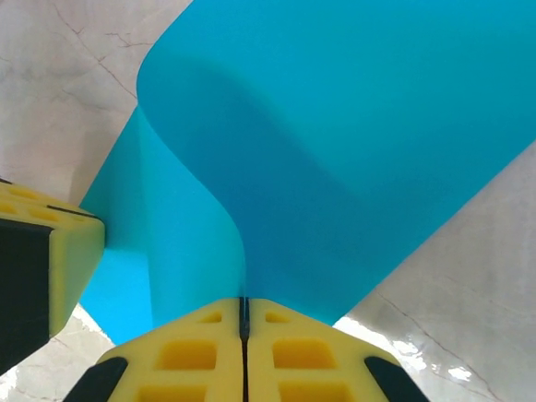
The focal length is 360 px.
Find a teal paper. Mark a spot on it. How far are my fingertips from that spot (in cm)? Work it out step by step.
Where the fingertips would meet: at (244, 318), depth ≈ 9.3 cm
Teal paper: at (342, 100), depth ≈ 10.1 cm
Forward = object depth − fingertip depth = 10.1 − 9.3 = 0.8 cm
Right of the fingertips ≈ 2.7 cm
Down from the fingertips ≈ -5.8 cm
Total distance = √(forward² + right² + down²) = √(0.8² + 2.7² + (-5.8)²) = 6.4 cm
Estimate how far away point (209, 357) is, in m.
0.070
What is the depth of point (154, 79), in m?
0.124
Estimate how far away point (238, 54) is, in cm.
11.2
